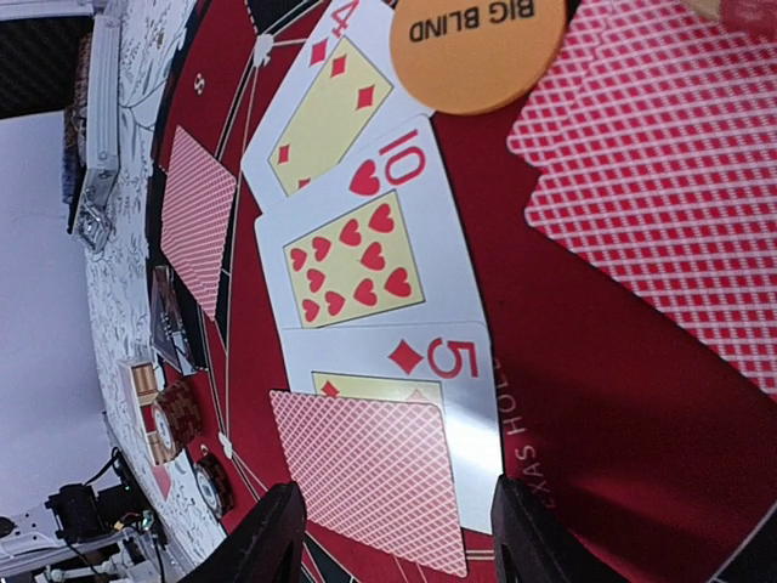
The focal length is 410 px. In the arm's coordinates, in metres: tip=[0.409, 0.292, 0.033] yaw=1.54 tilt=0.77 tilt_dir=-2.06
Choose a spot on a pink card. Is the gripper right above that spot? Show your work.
Pink card: pixel (368, 460)
Where the gripper would land: (447, 464)
Gap right in the picture ≈ -0.032 m
Gap up in the picture ≈ -0.010 m
Picture right, in the arm's axes = (cos(yaw), sin(yaw)) = (cos(1.54), sin(1.54)) = (0.031, 1.000)
Picture up, in the arm's axes = (-sin(yaw), cos(yaw)) = (-1.000, 0.031)
Move = gap right × picture right + gap up × picture up = -0.032 × (0.031, 1.000) + (-0.010) × (-1.000, 0.031) = (0.009, -0.032) m
Goal = tip + move = (0.409, 0.292) + (0.009, -0.032) = (0.418, 0.260) m
Length of the move = √(0.009² + (-0.032)²) = 0.033 m
Lined up (within 0.02 m)? 0.033 ≥ 0.02, so no
